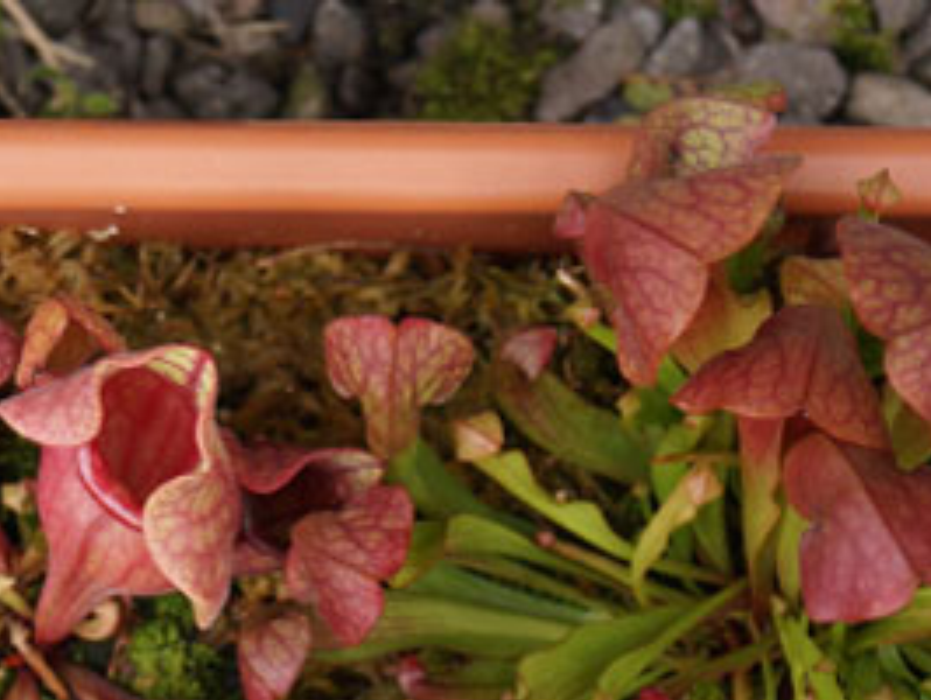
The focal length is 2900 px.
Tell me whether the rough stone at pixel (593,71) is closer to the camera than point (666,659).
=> no
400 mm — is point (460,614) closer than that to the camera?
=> no
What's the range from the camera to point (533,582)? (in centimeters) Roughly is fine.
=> That's 60 cm.
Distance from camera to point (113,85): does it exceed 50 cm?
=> yes
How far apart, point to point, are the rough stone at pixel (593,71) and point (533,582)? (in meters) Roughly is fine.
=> About 0.17 m apart.
